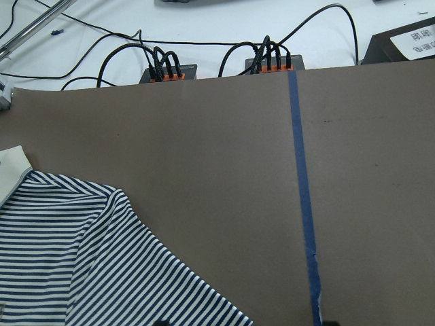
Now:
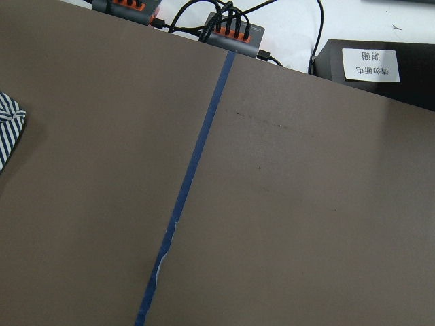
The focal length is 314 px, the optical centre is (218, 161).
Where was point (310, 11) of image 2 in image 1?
[333, 29]
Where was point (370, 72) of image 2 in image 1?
[429, 47]
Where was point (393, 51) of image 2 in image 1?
out of view
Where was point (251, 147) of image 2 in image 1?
[356, 148]
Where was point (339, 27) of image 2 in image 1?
[368, 31]
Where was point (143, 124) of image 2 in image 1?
[234, 164]
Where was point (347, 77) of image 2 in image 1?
[410, 59]
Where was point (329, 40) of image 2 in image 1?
[373, 36]
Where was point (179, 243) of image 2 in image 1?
[328, 276]
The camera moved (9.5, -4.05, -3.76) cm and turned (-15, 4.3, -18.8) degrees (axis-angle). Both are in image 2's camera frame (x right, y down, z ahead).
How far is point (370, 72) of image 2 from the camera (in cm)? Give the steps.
Same point in image 1: (429, 47)
Lens distortion: small
Corrected for the turn = (429, 47) rotated by (15, -4.3, 18.8) degrees = (456, 32)
Disparity in x = 456 - 370 = 86 px
Pixels from centre = 456 - 218 = 238 px
Depth = (focal length * move right - pixels from centre * move ahead) / disparity = (314 * 9.5 - 238 * (-3.76)) / 86 = (2983 - (-894.88)) / 86 = 3877.88 / 86 = 45.1 cm
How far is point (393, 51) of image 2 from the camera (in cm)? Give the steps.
Same point in image 1: out of view, so can't triangulate
Depth: about 45.0 cm
